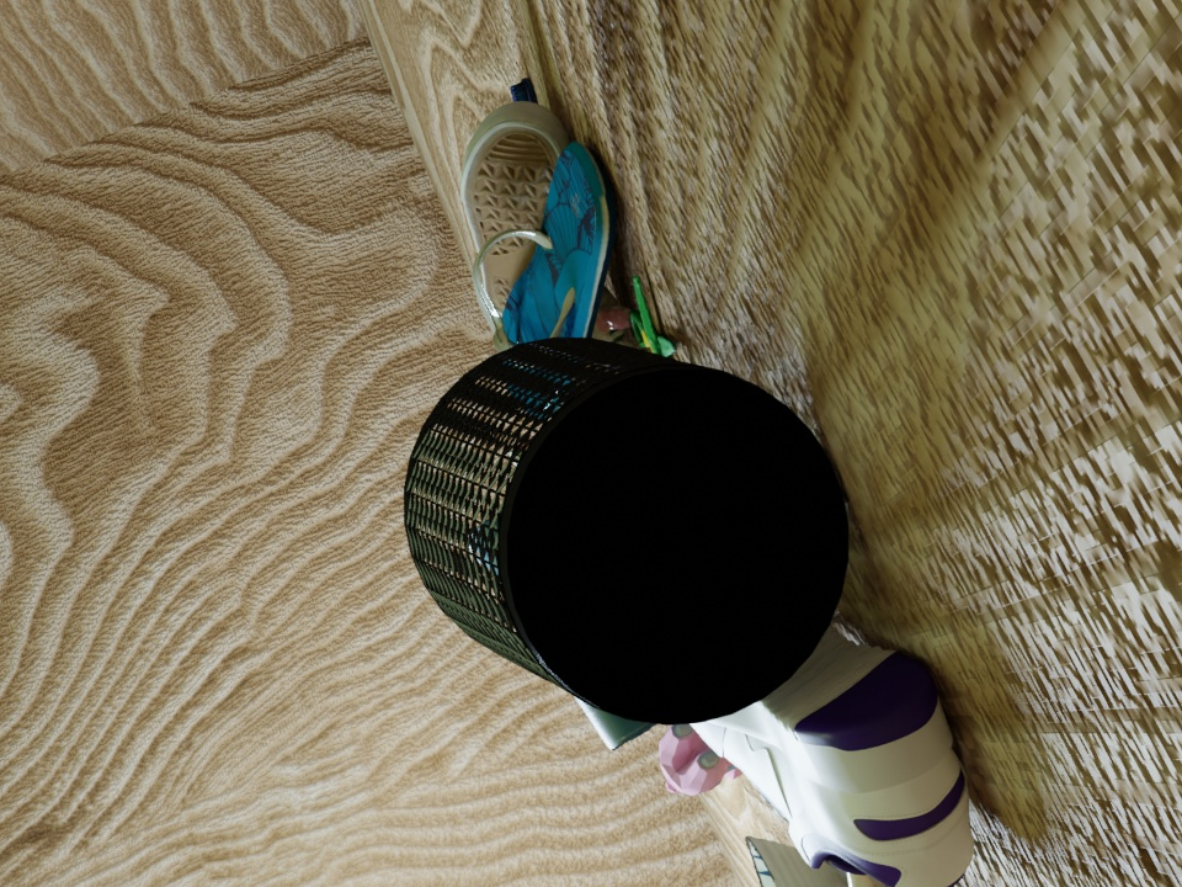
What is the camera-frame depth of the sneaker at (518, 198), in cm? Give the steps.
Opposite edges: (555, 115), (487, 320)
Physical size across the view ≈ 17.5 cm
Size in the image = √((555 − 487)² + (320 − 115)²) = 216 px
Focal length ≈ 1130 px
Distance from the camera = focal length × physical size / size in the image = 1130 × 17.5 / 216 = 91.6 cm
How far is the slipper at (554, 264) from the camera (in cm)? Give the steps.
Opposite edges: (570, 143), (525, 344)
Physical size across the view ≈ 15.8 cm
Size in the image = √((570 − 525)² + (344 − 143)²) = 206 px
Distance from the camera = focal length × physical size / size in the image = 1130 × 15.8 / 206 = 86.7 cm
